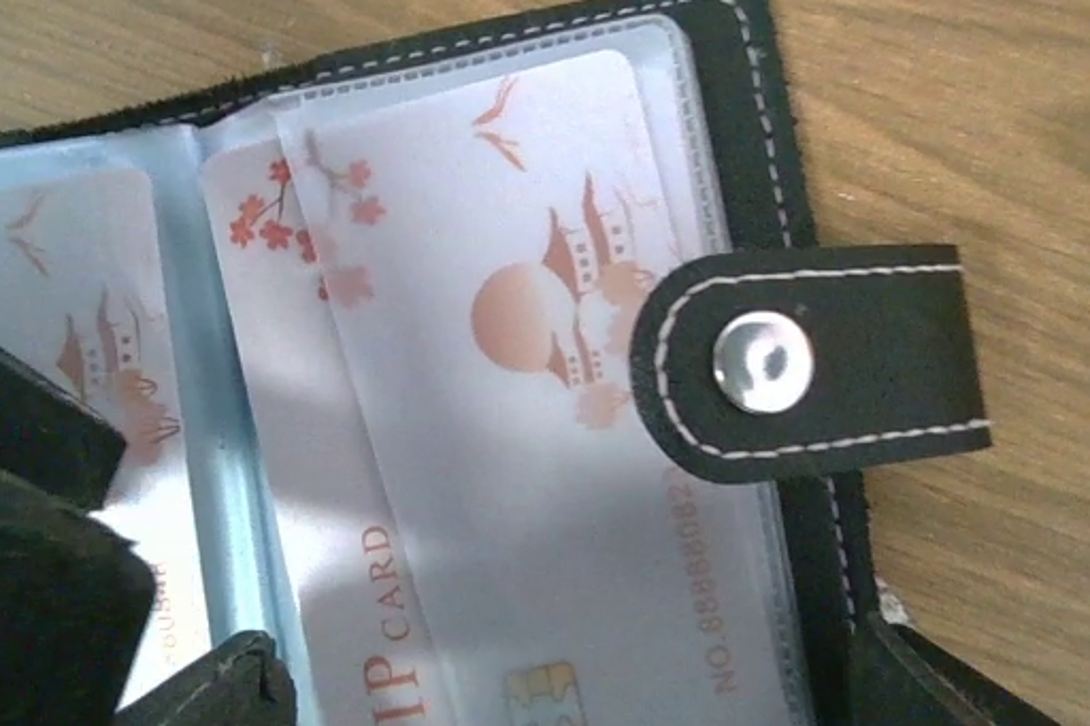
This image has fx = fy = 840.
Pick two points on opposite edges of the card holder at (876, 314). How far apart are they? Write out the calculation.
Physical size ~ 9.2 cm
Opposite edges: (197, 519), (969, 353)
Size in pixels = sqrt((969 - 197)**2 + (519 - 353)**2) = 790 px
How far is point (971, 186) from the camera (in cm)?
10.3
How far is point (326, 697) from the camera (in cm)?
9.9
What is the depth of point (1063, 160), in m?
0.101
